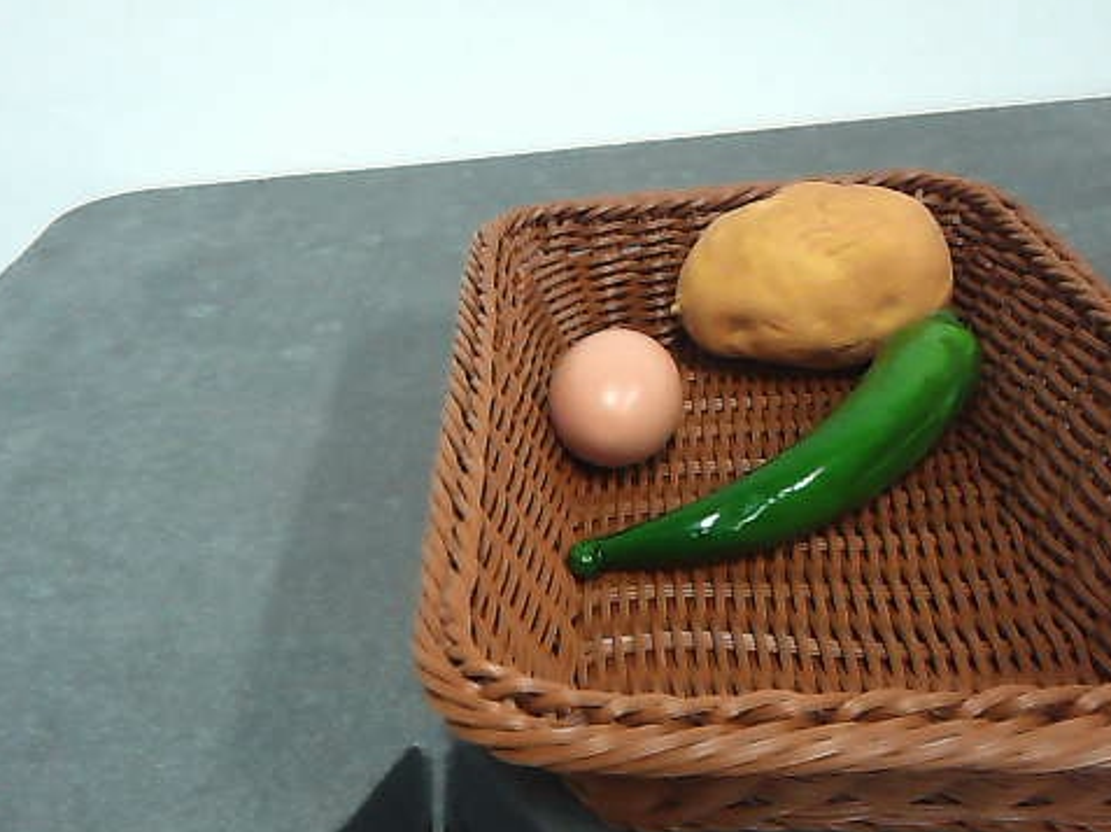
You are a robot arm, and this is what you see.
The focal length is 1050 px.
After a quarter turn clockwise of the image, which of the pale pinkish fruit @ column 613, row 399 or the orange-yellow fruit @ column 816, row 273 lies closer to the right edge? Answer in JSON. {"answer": "the orange-yellow fruit"}
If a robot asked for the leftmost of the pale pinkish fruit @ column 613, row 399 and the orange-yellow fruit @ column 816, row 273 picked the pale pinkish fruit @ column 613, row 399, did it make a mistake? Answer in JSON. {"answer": "no"}
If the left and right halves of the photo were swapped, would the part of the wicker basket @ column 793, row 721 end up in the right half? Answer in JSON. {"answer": "no"}
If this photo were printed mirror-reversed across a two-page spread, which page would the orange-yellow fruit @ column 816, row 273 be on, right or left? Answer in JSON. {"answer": "left"}
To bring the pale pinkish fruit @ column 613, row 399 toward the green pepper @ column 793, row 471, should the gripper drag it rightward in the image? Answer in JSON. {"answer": "yes"}
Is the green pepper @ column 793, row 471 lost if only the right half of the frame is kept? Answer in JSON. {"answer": "no"}
